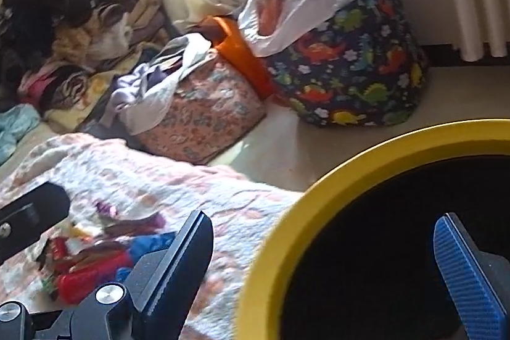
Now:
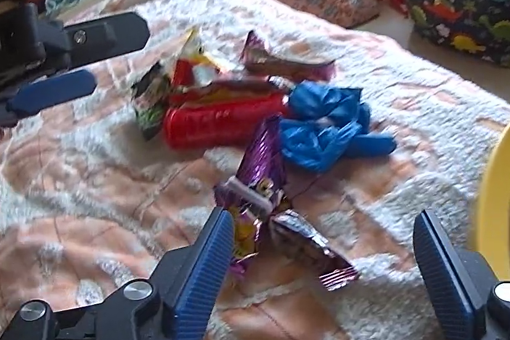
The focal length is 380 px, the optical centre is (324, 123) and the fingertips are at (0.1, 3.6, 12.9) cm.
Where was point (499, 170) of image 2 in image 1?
[257, 276]
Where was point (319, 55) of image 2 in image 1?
[161, 202]
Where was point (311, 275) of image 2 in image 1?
out of view
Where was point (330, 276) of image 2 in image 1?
out of view
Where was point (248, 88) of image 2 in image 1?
[106, 248]
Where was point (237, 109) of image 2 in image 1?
[100, 267]
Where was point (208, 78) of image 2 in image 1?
[77, 248]
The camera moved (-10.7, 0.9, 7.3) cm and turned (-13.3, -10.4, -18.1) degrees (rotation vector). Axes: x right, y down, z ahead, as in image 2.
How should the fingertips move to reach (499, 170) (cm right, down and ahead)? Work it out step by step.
Same point in image 1: (257, 276)
Lens distortion: too large to triangulate
Depth ≈ 17.3 cm
Right of the camera ≈ 8.7 cm
Down from the camera ≈ 2.4 cm
Offset = (right, down, depth) - fingertips = (8.7, 2.4, 17.3) - (0.1, 3.6, 12.9) = (8.6, -1.2, 4.4) cm
Between the fingers? no
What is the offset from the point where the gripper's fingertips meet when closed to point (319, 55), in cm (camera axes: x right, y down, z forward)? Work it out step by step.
Same point in image 1: (161, 202)
Lens distortion: too large to triangulate
Depth ≈ 34.6 cm
Right of the camera = (x - centre x) * depth / focal length = (319 - 324) * 34.6 / 380 = -0.5 cm
Down from the camera = (y - centre y) * depth / focal length = (55 - 123) * 34.6 / 380 = -6.2 cm
Offset = (right, down, depth) - fingertips = (-0.5, -6.2, 34.6) - (0.1, 3.6, 12.9) = (-0.6, -9.8, 21.7) cm
Between the fingers? no
